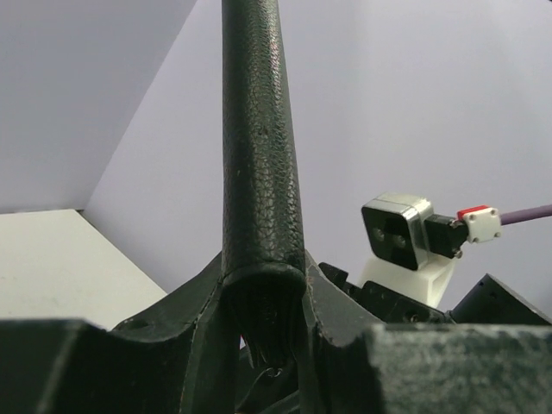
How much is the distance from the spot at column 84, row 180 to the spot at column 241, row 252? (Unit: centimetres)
94.5 centimetres
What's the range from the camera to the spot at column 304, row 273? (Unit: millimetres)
97 millimetres
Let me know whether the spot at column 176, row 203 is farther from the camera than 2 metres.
No
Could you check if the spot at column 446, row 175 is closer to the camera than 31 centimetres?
No
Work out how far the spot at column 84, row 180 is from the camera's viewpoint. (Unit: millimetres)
917 millimetres
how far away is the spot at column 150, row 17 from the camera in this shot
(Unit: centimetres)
77.7 centimetres
